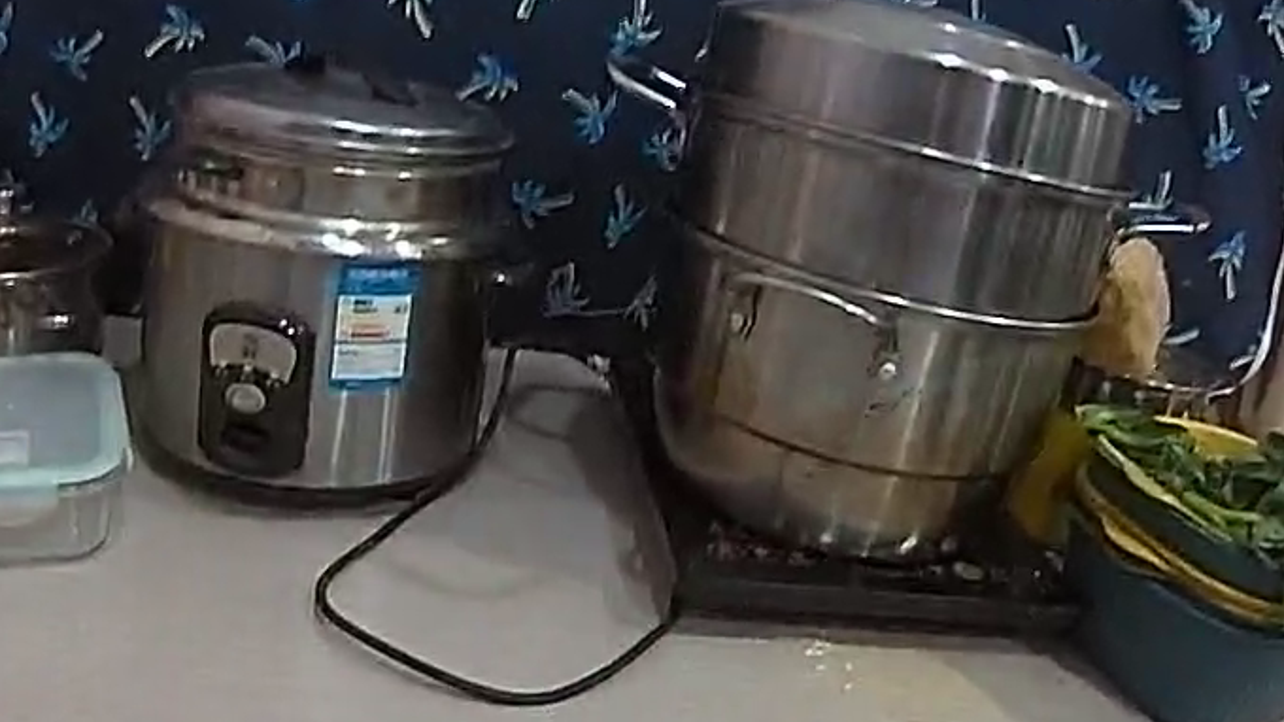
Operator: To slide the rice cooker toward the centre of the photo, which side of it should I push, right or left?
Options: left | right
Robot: left
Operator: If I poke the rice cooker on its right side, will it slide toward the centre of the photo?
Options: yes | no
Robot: no
